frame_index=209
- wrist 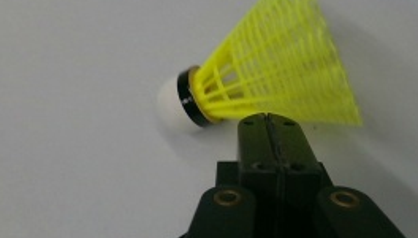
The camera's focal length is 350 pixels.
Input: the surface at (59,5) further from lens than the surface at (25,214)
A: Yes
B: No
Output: A
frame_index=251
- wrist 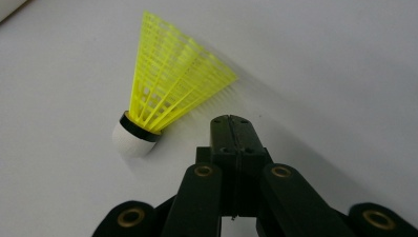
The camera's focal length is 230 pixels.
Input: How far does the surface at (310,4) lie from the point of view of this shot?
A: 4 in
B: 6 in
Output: B
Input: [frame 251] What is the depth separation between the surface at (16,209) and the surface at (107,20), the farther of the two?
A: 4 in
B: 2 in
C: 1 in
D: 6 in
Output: B
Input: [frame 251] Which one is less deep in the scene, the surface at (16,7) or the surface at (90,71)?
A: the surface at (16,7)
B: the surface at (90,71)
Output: B
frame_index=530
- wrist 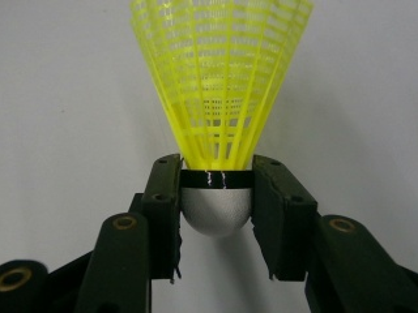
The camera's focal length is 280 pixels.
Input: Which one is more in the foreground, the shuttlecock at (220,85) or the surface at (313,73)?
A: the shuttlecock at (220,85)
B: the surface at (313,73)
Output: A
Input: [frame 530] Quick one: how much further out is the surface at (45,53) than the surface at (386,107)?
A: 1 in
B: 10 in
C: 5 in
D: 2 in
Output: A
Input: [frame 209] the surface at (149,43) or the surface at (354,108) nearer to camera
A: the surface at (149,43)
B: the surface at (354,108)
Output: B
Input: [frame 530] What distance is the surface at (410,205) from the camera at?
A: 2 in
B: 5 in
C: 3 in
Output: B
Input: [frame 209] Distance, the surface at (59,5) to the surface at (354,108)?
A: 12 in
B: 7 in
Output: B
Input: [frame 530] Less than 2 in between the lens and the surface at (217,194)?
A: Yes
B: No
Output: B
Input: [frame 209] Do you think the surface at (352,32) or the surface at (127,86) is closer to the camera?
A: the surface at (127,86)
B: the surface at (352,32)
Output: B
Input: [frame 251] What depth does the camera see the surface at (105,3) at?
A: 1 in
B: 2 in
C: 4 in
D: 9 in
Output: D
